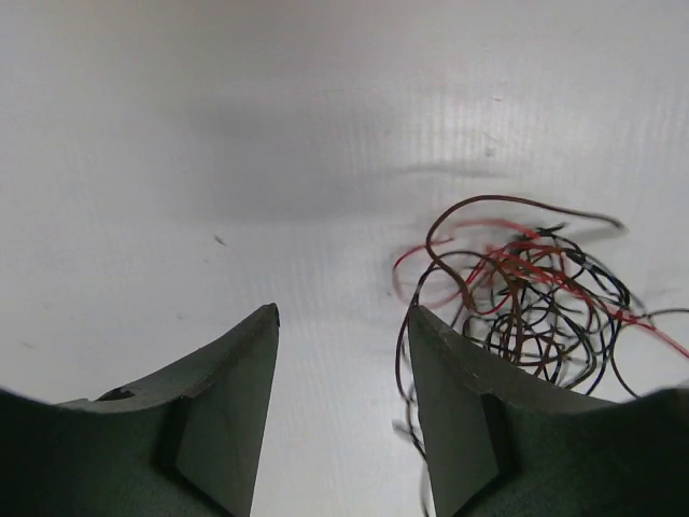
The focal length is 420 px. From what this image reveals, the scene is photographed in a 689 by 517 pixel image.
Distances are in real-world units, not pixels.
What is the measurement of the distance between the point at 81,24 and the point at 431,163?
0.521ft

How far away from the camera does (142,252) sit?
0.207 metres

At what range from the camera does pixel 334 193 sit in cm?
19.4

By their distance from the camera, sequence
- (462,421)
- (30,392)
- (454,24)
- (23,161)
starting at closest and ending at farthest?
(462,421), (454,24), (23,161), (30,392)

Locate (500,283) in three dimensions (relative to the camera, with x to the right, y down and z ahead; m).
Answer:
(0.078, 0.006, 0.209)

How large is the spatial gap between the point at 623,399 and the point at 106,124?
1.002ft

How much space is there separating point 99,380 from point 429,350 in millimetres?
213

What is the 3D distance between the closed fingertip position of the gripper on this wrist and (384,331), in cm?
7.7

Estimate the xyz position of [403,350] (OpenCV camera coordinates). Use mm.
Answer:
(31, 43, 226)

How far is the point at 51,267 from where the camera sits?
0.211 meters

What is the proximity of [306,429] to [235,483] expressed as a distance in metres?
0.164

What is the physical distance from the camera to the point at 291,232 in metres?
0.201

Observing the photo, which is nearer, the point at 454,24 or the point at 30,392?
the point at 454,24

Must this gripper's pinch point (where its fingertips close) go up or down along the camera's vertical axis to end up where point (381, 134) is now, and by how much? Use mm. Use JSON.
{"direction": "up", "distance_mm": 78}

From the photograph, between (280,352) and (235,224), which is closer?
(235,224)

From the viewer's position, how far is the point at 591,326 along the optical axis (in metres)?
0.217

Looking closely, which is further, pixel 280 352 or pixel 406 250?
pixel 280 352

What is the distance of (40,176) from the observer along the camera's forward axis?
0.631ft

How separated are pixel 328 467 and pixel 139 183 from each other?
0.198 meters

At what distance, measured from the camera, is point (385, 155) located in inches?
7.36

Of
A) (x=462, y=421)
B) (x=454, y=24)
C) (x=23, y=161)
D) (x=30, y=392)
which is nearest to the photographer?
(x=462, y=421)

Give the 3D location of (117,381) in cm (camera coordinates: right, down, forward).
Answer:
(-13.2, 6.4, 24.0)

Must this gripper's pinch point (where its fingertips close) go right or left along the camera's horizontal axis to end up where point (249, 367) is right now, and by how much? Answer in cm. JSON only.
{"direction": "left", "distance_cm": 2.2}

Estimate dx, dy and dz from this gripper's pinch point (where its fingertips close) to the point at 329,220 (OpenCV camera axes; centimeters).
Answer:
(-0.6, -4.1, 4.9)

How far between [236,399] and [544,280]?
171 millimetres

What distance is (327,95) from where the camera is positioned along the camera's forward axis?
178 millimetres

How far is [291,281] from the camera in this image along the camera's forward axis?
0.212m
